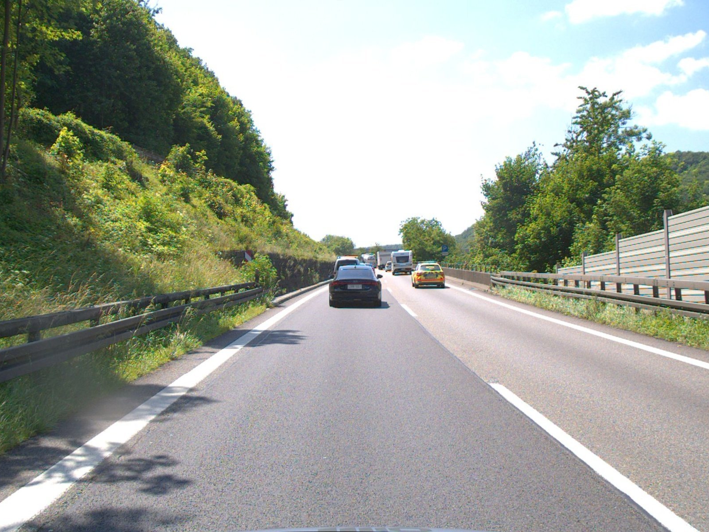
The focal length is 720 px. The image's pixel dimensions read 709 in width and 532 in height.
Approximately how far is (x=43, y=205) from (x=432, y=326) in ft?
37.4

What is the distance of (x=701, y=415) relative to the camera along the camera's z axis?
7.64 metres

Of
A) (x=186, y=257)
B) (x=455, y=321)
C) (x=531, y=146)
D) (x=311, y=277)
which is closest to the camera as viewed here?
(x=455, y=321)

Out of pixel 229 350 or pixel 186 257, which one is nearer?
pixel 229 350

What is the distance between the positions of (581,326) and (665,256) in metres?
4.75

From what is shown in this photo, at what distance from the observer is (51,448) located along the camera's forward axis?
5.91 meters

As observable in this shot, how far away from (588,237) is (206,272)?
22.9 meters

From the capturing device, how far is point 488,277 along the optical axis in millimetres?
41313

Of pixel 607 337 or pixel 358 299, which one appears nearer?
pixel 607 337

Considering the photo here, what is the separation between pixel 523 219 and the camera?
4860 centimetres

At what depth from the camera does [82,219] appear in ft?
67.4

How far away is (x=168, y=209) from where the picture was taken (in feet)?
90.5

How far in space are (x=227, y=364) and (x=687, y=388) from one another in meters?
6.39

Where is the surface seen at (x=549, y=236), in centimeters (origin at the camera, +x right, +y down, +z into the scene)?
(1178, -171, 4350)

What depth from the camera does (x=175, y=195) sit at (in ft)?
101

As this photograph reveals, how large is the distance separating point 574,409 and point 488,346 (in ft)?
18.8

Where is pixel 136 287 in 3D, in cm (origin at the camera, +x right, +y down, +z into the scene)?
(-477, 44, 1555)

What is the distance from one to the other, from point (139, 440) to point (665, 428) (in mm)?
4939

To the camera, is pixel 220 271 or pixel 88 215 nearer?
pixel 88 215

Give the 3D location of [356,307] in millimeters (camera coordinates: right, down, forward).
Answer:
(83, 1347, 24512)

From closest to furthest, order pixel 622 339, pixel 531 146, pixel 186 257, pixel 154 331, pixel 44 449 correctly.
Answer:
pixel 44 449 < pixel 154 331 < pixel 622 339 < pixel 186 257 < pixel 531 146

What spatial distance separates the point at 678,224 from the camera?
1962 centimetres

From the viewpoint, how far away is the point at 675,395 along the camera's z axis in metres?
8.63
